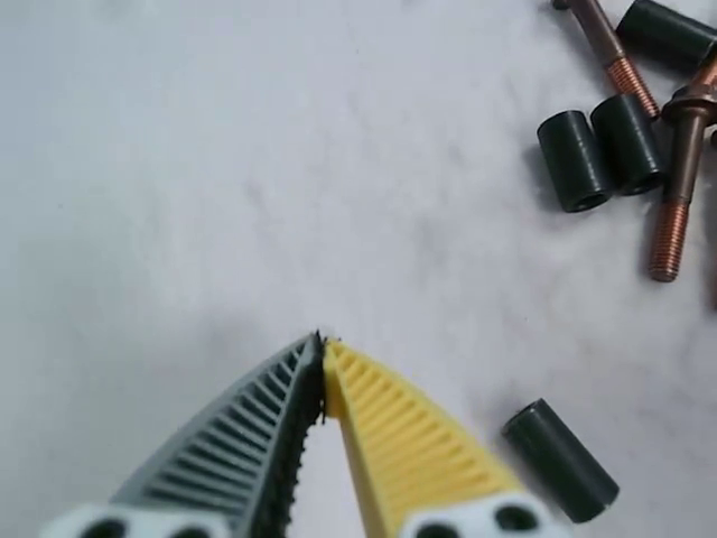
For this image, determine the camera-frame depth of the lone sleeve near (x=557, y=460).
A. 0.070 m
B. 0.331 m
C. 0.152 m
C
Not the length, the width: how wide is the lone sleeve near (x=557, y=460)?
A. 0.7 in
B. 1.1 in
A
